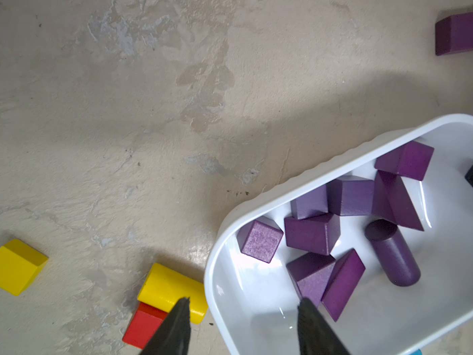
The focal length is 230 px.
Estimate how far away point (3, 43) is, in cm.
16.9
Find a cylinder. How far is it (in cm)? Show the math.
Location: (392, 253)
Edge pixels: (379, 260), (407, 245)
Apparent size = √((407 - 379)² + (260 - 245)²) = 32 px
Real size ≈ 2.9 cm
Depth = focal length × real size / apparent size = 230 × 2.9 / 32 = 20.8 cm
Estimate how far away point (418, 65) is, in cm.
21.9
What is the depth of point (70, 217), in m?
0.193
